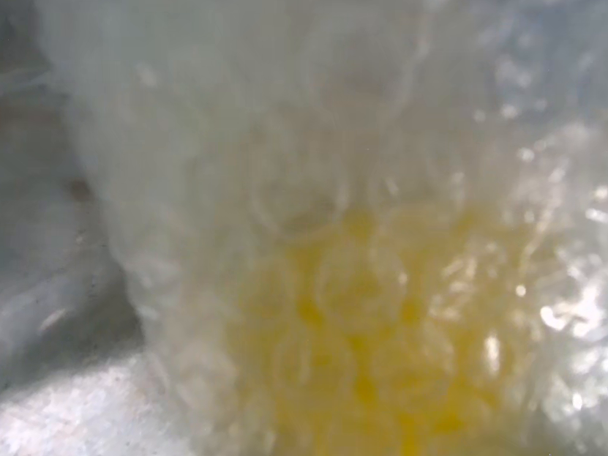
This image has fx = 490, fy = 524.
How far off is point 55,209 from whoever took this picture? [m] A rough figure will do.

0.10 meters

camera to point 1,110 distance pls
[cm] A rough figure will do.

9 centimeters

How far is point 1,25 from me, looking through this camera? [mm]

87 millimeters

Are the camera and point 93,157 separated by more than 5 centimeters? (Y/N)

Y

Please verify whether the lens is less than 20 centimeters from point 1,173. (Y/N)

Y

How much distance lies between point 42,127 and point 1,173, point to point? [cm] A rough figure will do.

1 centimeter

